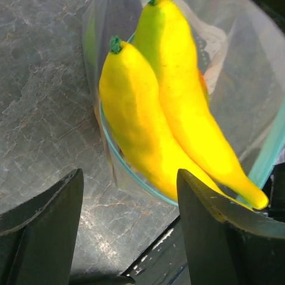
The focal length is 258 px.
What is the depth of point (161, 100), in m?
0.150
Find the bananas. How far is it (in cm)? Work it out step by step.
Pixel: (156, 113)
Edge pixels: (114, 140), (163, 113)
Span in pixels = sqrt((163 - 114)^2 + (140 - 113)^2) = 56 px
Physical span ≈ 3.3 cm
Distance from the camera = focal length * physical span / span in pixels = 258 * 3.3 / 56 = 15.2 cm
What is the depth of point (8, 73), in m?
0.290
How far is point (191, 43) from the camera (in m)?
0.128
